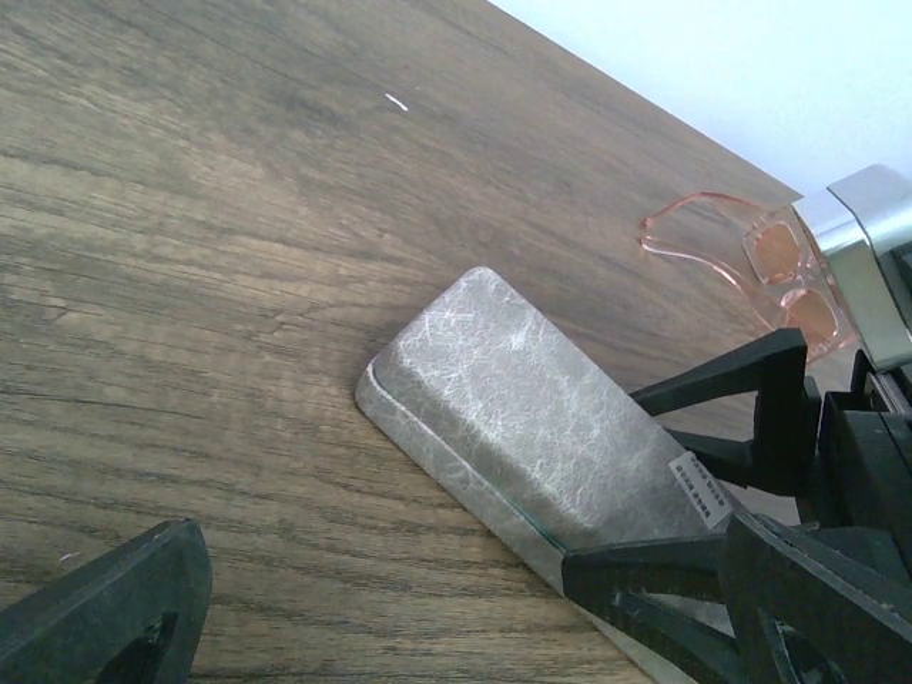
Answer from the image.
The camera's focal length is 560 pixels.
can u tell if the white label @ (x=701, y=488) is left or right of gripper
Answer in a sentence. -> To reach the white label @ (x=701, y=488), the hand has to go right.
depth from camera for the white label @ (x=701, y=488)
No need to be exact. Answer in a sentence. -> The white label @ (x=701, y=488) appears at a camera distance of 204 mm.
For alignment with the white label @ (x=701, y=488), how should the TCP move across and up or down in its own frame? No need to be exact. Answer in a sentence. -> The alignment correction needed for the white label @ (x=701, y=488) in the gripper's own frame is 88 mm right and 61 mm down.
